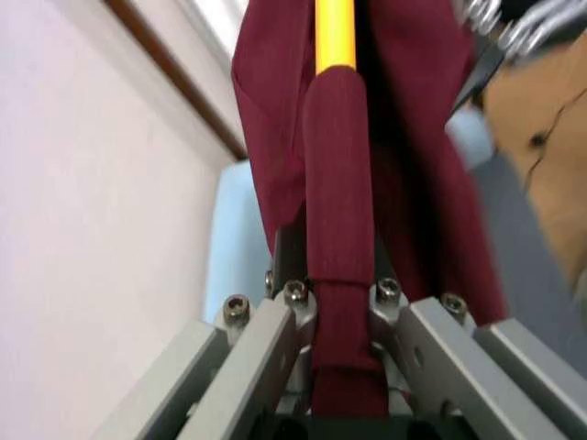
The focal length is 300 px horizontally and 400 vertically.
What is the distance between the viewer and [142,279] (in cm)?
59.3

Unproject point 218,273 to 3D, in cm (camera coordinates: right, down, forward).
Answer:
(-17.6, 9.1, 71.6)

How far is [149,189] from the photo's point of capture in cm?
67.5

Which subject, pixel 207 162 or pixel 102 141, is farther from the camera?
pixel 207 162

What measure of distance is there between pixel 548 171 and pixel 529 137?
0.131 m

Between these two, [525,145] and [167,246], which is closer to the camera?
[167,246]

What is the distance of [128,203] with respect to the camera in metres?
0.612

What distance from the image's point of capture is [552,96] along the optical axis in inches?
45.65

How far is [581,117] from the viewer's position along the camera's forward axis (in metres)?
1.089

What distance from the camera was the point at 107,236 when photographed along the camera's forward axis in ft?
1.791

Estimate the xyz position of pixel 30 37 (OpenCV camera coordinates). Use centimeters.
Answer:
(-44.6, -23.9, 50.1)

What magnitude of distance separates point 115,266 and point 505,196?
91.3 centimetres

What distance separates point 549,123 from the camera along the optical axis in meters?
1.131

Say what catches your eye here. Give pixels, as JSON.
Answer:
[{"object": "red fabric", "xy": [339, 184]}, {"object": "yellow hanger", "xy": [335, 32]}]

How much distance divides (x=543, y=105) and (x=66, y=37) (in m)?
1.557

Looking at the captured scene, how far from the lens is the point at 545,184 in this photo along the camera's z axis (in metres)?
1.068

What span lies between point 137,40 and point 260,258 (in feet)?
1.735

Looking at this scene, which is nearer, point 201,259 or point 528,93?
point 201,259
